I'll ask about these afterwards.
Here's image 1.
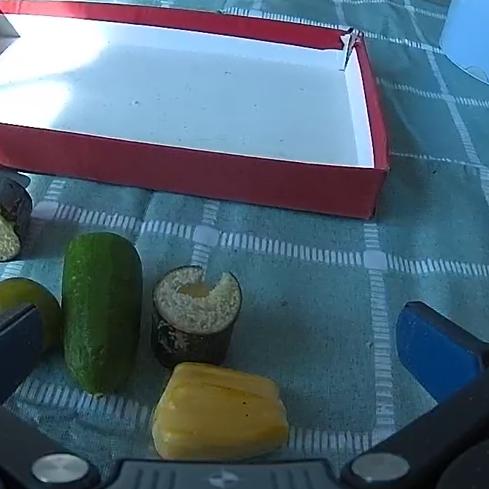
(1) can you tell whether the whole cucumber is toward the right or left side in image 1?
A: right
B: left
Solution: B
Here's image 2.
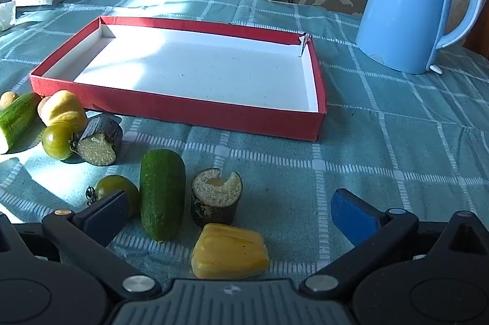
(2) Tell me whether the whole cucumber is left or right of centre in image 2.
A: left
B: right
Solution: A
